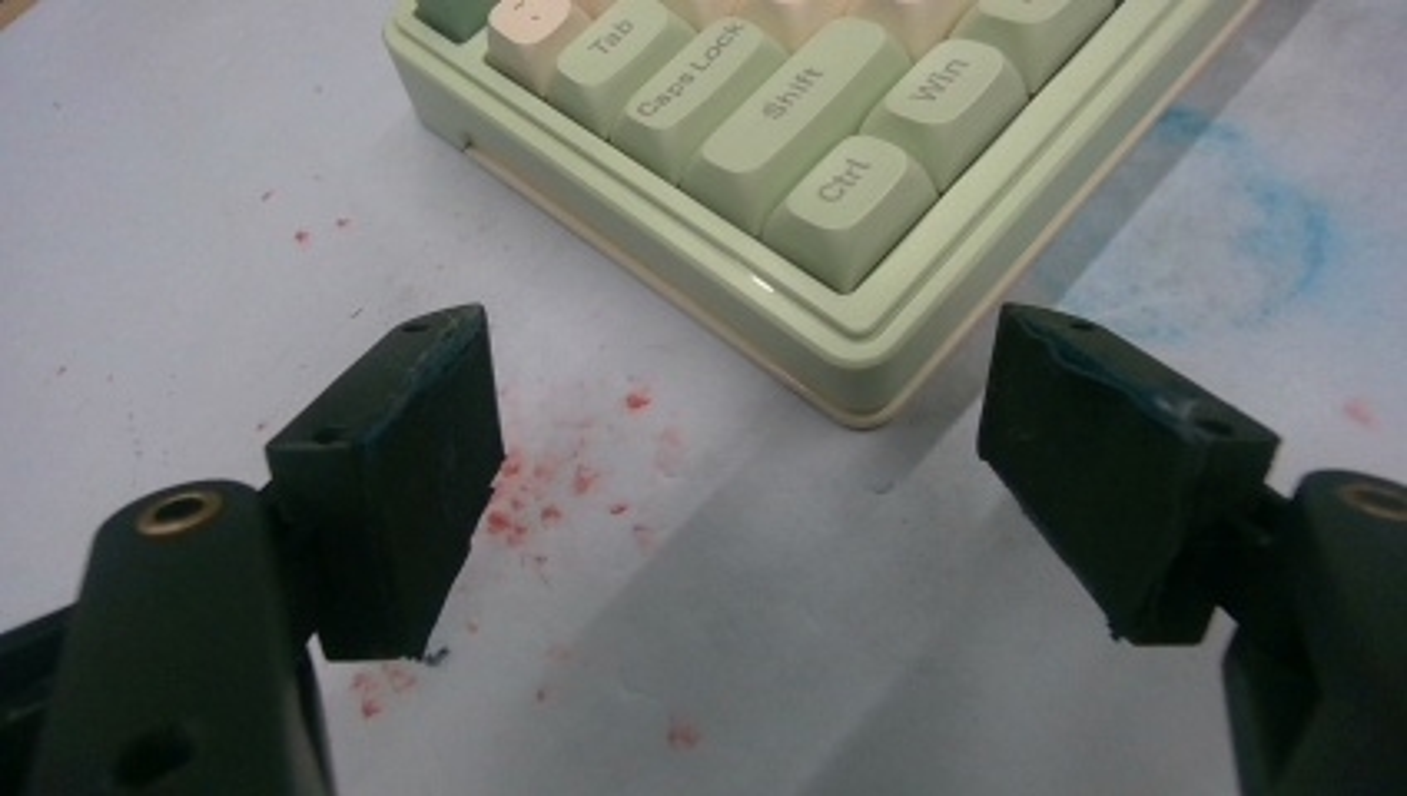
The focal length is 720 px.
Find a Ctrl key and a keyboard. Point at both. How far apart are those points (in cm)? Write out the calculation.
Ctrl key: pixel (861, 197), depth ≈ 10.7 cm
Keyboard: pixel (824, 157), depth ≈ 11.7 cm
Gap in the image plane ≈ 1.0 cm
Depth gap = 11.7 - 10.7 = 1.0 cm
Distance = sqrt(gap in the image plane^2 + depth gap^2) = sqrt(1.0^2 + 1.0^2) = 1.4 cm
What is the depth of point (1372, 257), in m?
0.11
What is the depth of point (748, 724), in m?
0.11
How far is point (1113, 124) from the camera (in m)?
0.12
